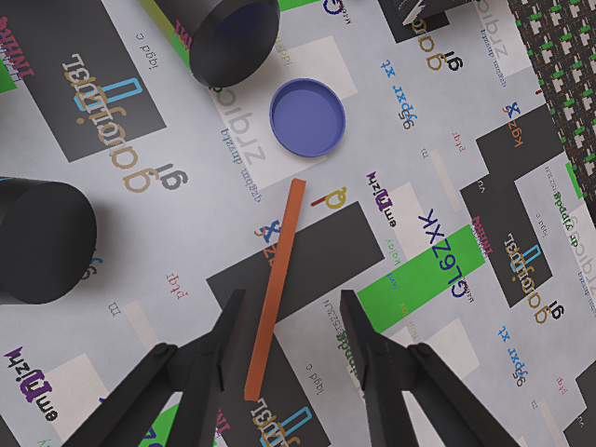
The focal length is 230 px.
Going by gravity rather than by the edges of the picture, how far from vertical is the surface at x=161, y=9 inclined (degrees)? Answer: 26
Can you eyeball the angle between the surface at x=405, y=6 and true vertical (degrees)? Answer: 0
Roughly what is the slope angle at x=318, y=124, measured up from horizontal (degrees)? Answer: 0
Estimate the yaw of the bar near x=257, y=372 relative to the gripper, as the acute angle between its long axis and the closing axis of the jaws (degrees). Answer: 78
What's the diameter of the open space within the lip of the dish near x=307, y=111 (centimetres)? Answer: 5.6
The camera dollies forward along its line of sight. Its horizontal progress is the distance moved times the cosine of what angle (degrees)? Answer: 78
